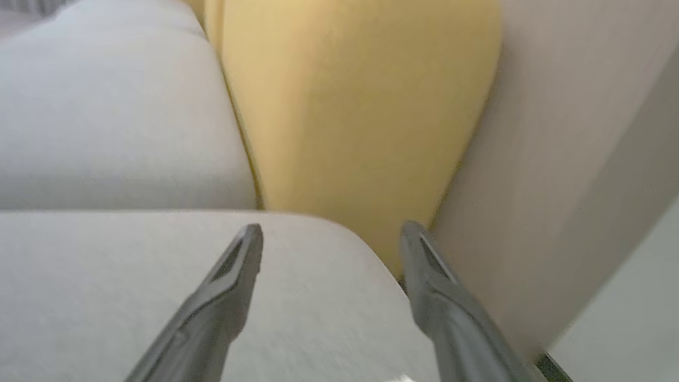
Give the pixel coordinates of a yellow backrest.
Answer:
[347,79]

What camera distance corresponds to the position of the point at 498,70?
21.67 inches

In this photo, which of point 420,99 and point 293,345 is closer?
point 293,345

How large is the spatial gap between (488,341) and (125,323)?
0.248 metres

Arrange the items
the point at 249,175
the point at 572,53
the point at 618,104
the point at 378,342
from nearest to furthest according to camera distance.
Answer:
the point at 378,342 < the point at 618,104 < the point at 572,53 < the point at 249,175

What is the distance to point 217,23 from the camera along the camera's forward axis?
56.40 inches

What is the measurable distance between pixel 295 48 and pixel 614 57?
1.263ft

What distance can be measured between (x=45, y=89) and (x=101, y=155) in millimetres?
223

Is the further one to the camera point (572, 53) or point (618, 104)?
point (572, 53)

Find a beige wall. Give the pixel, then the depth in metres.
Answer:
(579, 100), 0.447 metres

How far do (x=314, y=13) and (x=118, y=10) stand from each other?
1.305 m

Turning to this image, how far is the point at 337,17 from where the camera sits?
1.375 ft

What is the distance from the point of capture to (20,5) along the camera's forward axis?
257.5cm

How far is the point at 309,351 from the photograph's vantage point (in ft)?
0.830

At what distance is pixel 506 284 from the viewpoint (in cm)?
55.5

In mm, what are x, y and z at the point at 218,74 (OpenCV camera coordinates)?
(-331, -317, 946)

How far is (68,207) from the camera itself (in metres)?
0.424

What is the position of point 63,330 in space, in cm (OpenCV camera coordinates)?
(-18.0, 9.1, 21.2)

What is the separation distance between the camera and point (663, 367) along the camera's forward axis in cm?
56.1
